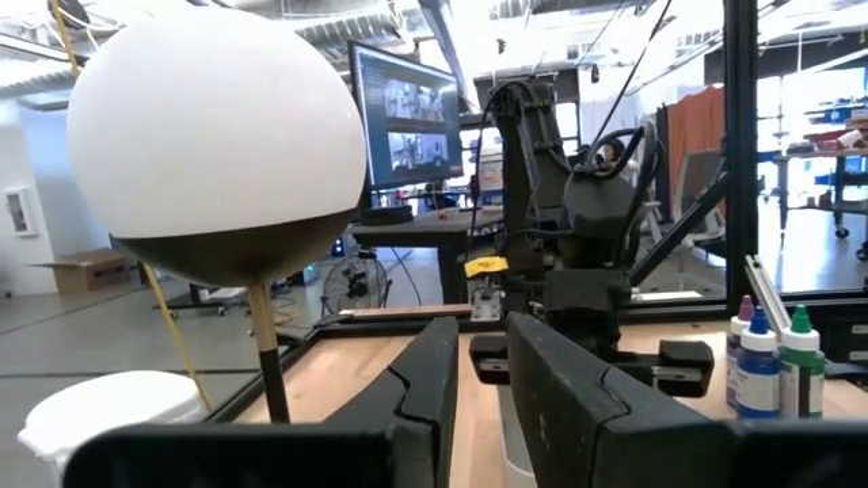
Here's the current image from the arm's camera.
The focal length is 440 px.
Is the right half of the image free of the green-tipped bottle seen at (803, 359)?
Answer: No.
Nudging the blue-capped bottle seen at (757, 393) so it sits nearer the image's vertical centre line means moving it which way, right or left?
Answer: Left.
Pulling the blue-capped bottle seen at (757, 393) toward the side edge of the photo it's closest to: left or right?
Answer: Right.
